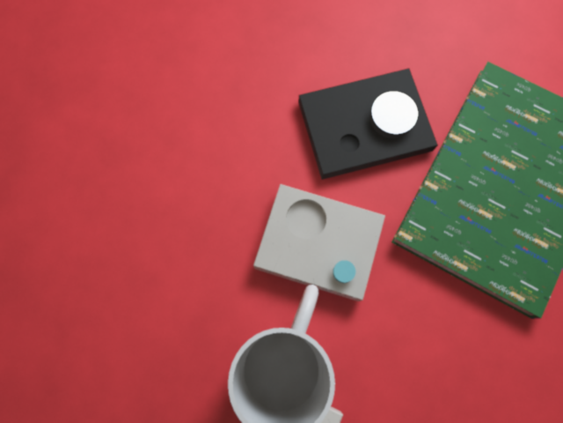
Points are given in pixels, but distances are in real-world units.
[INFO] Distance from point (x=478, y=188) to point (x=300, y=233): 16.6 cm
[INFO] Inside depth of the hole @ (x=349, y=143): 0.5 cm
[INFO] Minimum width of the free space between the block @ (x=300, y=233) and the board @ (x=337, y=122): 2.1 cm
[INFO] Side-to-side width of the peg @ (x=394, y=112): 4.1 cm
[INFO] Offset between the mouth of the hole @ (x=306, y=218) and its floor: 0.7 cm
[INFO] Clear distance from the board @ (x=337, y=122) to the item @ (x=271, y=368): 10.9 cm
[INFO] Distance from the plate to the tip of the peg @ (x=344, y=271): 0.8 cm
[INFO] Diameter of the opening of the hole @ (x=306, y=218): 3.6 cm
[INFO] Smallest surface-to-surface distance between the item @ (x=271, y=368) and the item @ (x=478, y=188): 9.1 cm
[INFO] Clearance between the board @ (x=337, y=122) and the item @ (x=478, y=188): 0.4 cm
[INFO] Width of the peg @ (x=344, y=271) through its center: 1.9 cm
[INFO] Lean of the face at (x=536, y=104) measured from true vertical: 90°
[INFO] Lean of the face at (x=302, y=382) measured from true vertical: 90°
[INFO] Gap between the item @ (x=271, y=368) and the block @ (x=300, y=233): 1.5 cm
